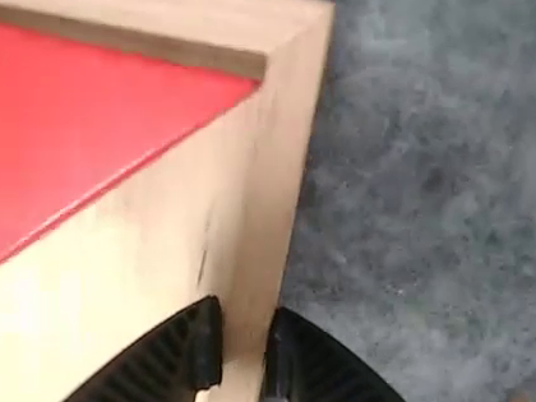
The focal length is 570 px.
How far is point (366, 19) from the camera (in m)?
0.115
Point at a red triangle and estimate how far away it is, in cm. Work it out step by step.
Pixel: (4, 124)
Endpoints: (7, 257), (55, 39)
Size in pixels = sqrt((55 - 7)^2 + (257 - 39)^2) = 223 px
True size ≈ 4.6 cm
Depth = focal length * true size / size in pixels = 570 * 4.6 / 223 = 11.8 cm
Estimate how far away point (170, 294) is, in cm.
13.0
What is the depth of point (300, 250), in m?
0.129
